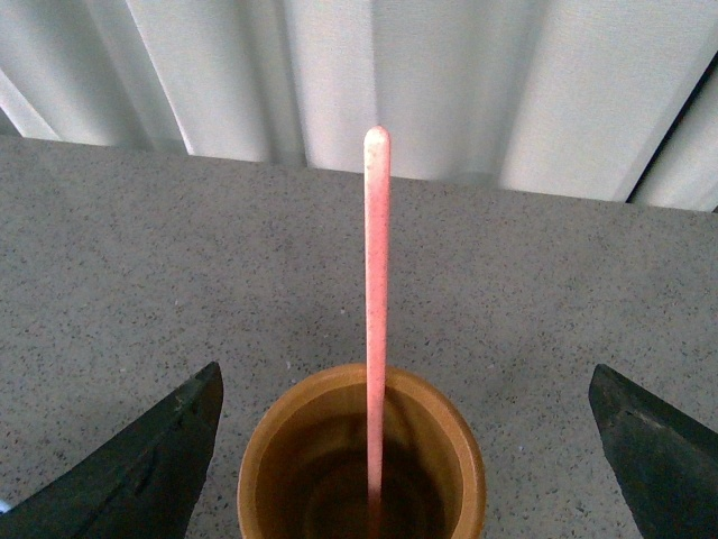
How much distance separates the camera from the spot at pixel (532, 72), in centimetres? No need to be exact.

34

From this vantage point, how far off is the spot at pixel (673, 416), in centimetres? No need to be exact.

8

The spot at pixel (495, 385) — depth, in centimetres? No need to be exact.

30

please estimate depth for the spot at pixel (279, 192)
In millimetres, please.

415

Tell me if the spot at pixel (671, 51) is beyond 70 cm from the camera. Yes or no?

No.

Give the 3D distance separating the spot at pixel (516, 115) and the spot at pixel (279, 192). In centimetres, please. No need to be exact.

22

